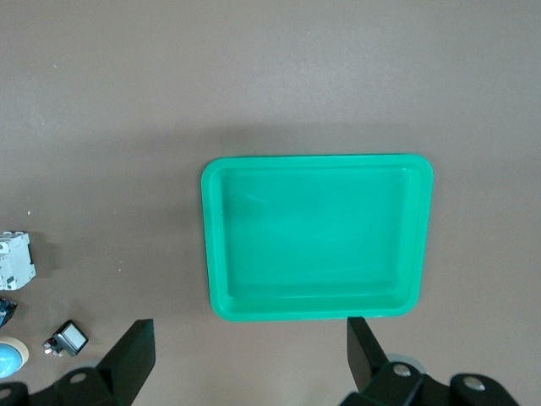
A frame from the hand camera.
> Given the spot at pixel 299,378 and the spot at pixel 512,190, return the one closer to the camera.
The spot at pixel 512,190.
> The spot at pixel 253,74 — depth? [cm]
44.6 cm.
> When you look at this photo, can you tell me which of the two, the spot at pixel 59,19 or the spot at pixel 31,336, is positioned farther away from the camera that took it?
The spot at pixel 31,336.
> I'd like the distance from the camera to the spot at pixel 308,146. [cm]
47.5 cm.
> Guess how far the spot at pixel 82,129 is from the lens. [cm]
46.2 cm.
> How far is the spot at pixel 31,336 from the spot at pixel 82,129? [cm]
37.3 cm.
